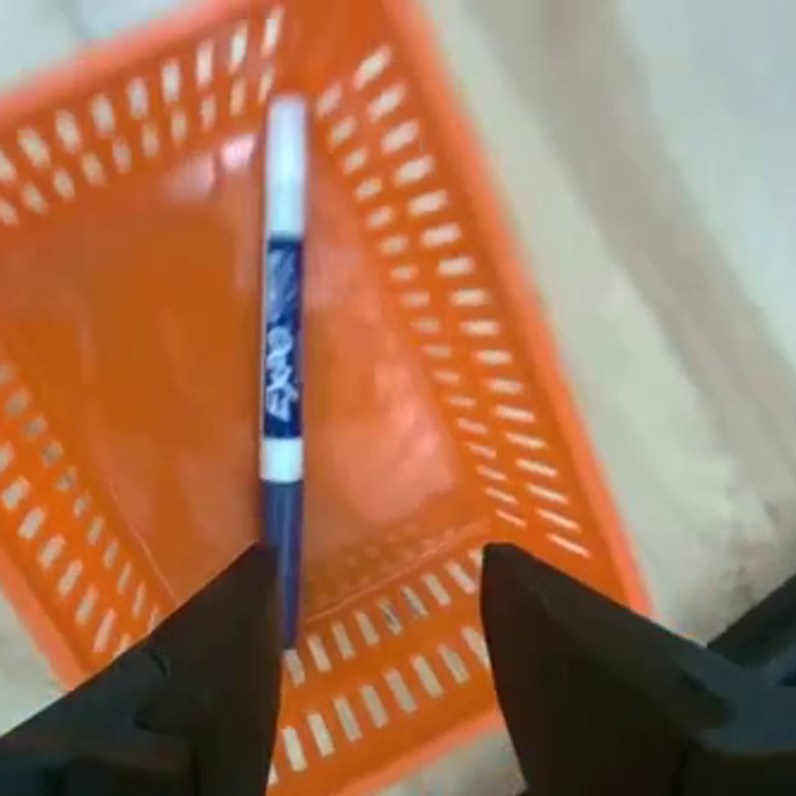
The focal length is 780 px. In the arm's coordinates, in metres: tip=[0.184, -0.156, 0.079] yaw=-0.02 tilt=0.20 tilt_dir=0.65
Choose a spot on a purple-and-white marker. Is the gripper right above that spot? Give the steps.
Purple-and-white marker: pixel (284, 312)
Where the gripper would land: (299, 432)
Offset right in the picture ~ -0.004 m
Offset up in the picture ~ 0.029 m
Picture right, in the arm's axes = (cos(yaw), sin(yaw)) = (cos(-0.02), sin(-0.02)) = (1.000, -0.020)
Picture up, in the arm's axes = (-sin(yaw), cos(yaw)) = (0.020, 1.000)
Move = offset right * picture right + offset up * picture up = -0.004 * (1.000, -0.020) + 0.029 * (0.020, 1.000) = (-0.003, 0.029) m
Goal = tip + move = (0.184, -0.156) + (-0.003, 0.029) = (0.181, -0.127) m
Length of the move = sqrt((-0.003)**2 + 0.029**2) = 0.029 m
Lined up (within 0.02 m)? 0.029 >= 0.02, so no
